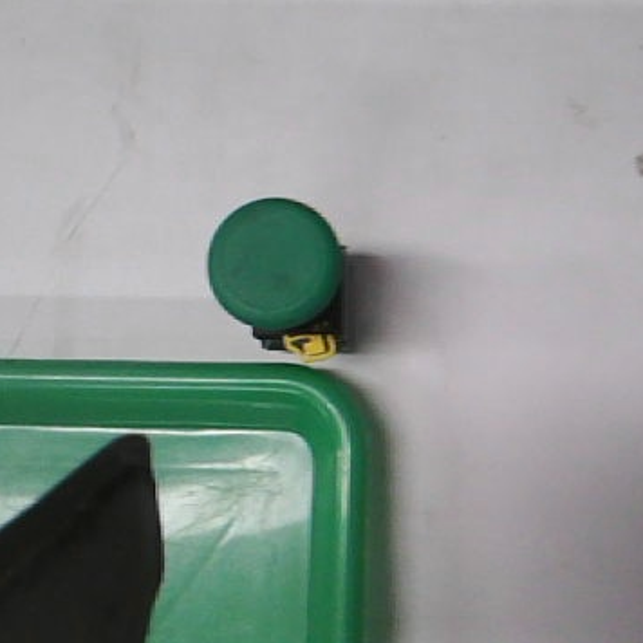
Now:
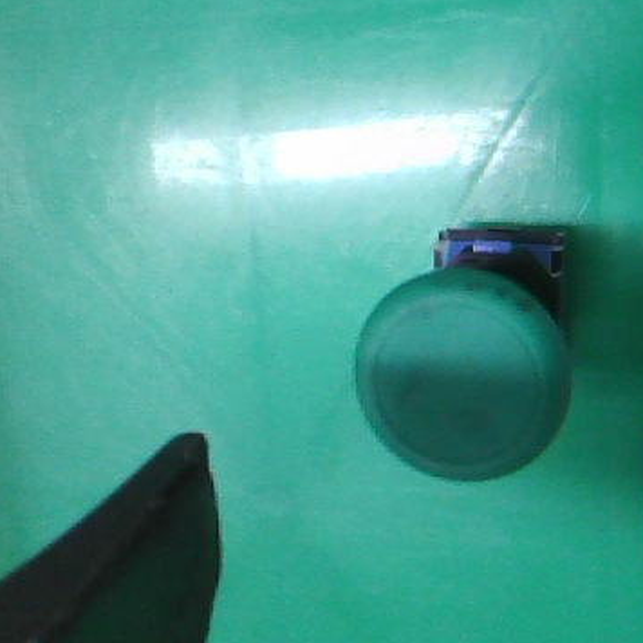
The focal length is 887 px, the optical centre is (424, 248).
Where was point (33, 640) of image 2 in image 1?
on the gripper
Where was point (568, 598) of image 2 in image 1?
out of view
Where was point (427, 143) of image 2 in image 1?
hidden
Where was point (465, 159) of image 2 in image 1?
hidden
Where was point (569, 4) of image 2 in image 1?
[257, 479]
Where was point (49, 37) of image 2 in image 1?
out of view
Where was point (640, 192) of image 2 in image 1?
[295, 623]
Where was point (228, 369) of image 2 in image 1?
out of view
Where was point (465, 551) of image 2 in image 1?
out of view
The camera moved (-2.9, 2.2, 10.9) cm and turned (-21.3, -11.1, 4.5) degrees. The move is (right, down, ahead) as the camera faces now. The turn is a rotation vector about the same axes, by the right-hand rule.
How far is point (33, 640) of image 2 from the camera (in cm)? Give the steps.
Match in image 1: it moves with the camera, so can't triangulate
Depth ≈ 7.0 cm
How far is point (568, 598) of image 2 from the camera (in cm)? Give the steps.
Match in image 1: out of view, so can't triangulate
Depth ≈ 23.4 cm
